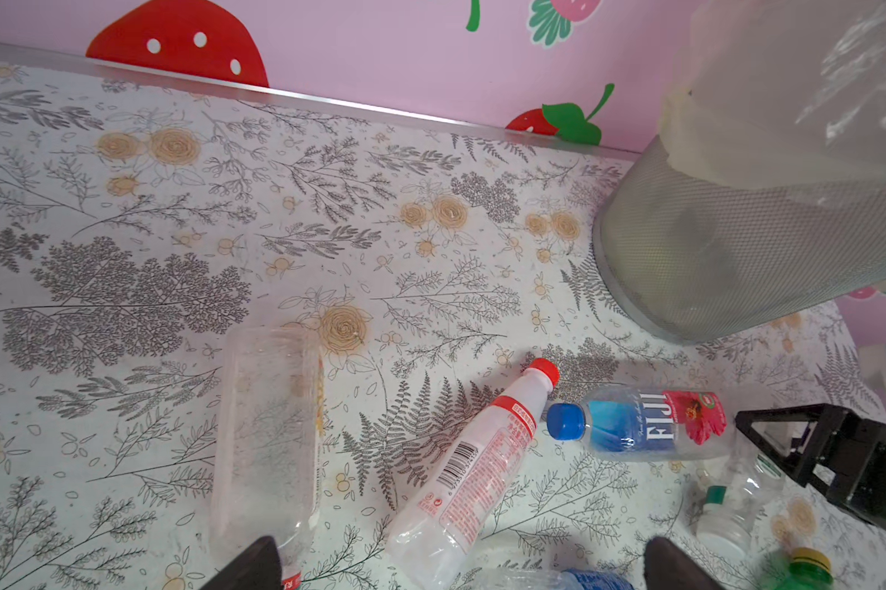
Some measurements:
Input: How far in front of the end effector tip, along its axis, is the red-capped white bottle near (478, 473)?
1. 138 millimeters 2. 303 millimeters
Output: 1
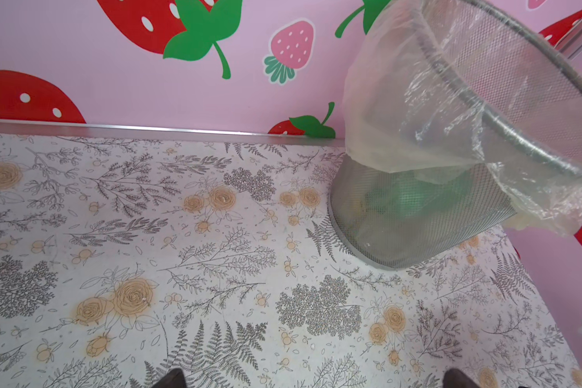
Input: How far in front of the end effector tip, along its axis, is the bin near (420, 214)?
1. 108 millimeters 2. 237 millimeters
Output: 2
